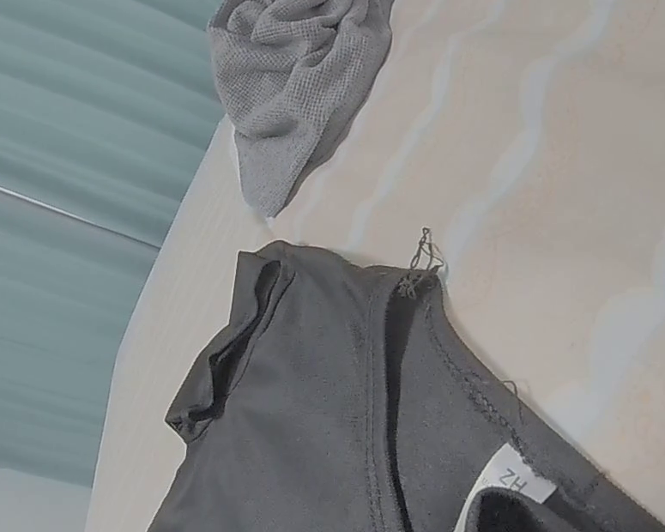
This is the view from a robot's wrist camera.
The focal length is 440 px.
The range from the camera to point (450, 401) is 5.2 in.
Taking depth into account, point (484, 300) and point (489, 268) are 0.5 in apart.
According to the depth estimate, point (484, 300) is 5.7 in from the camera.
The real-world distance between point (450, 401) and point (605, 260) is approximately 2.4 in.
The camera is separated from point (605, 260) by 4.4 in.
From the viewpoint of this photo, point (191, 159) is 61.4 in away.
